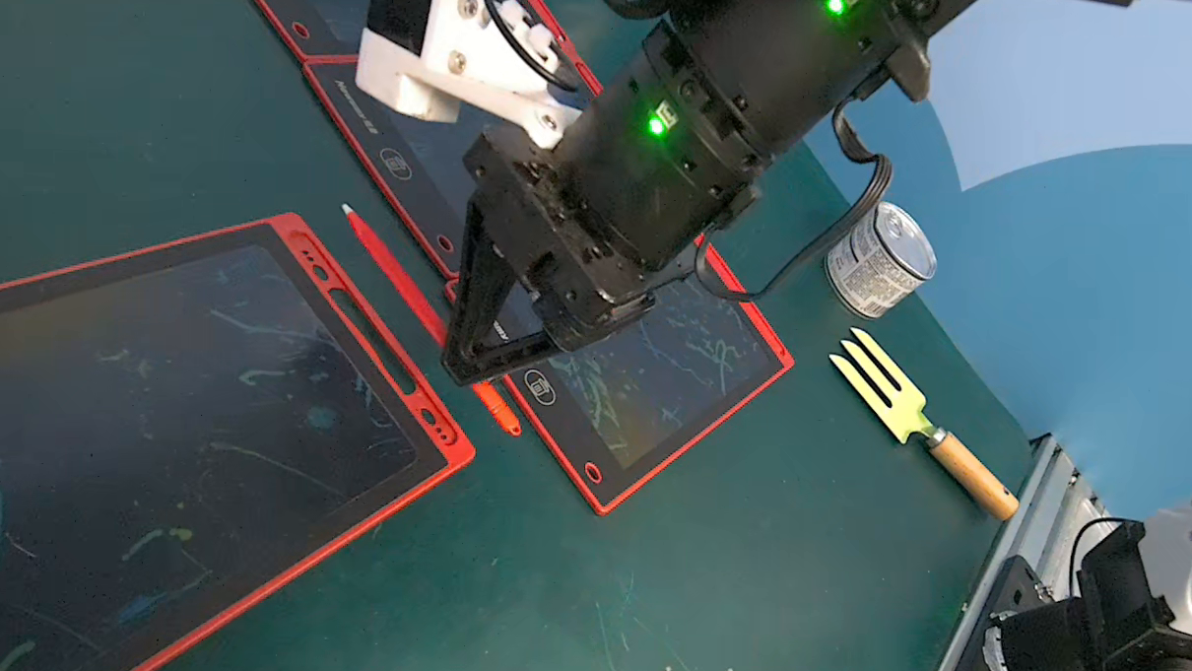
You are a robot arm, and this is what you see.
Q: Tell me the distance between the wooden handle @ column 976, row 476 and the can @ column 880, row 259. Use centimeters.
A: Approximately 17.9cm.
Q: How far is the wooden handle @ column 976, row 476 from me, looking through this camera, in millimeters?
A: Approximately 527mm.
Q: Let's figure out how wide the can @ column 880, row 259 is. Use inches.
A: Approximately 3.5in.
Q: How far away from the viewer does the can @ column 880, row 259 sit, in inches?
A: Approximately 21.0in.
